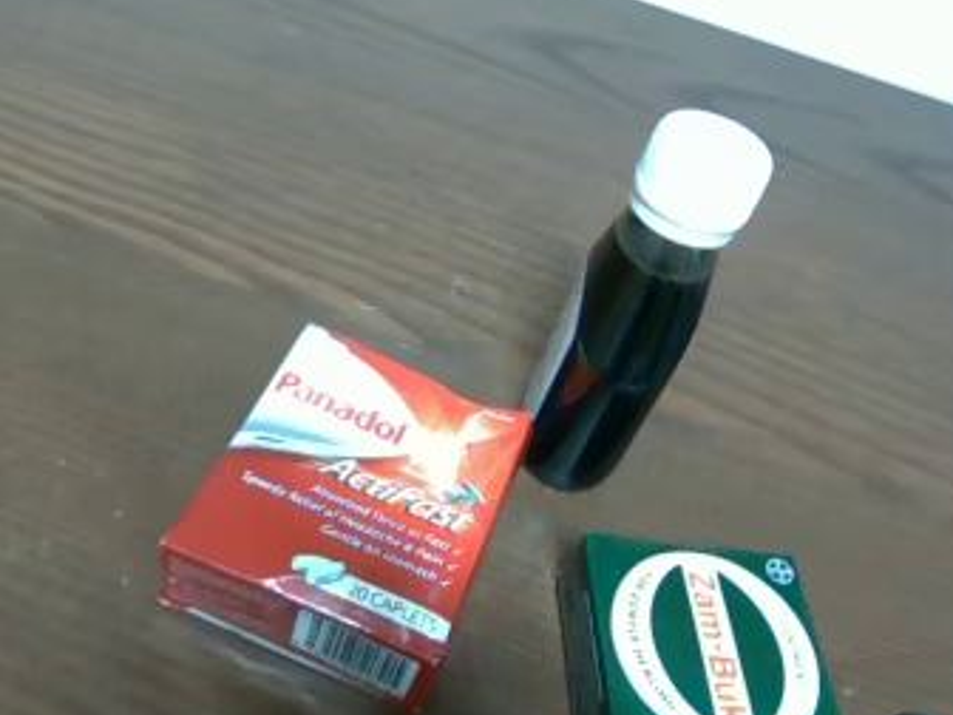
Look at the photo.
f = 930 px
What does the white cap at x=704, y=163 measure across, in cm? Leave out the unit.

3.0

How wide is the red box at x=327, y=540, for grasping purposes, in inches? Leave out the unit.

2.7

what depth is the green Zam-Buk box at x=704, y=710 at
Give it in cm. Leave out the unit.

22.1

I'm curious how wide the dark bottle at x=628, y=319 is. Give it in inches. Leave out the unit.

1.3

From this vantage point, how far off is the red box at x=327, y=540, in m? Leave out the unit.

0.223

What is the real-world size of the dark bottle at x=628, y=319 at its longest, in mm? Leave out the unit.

114

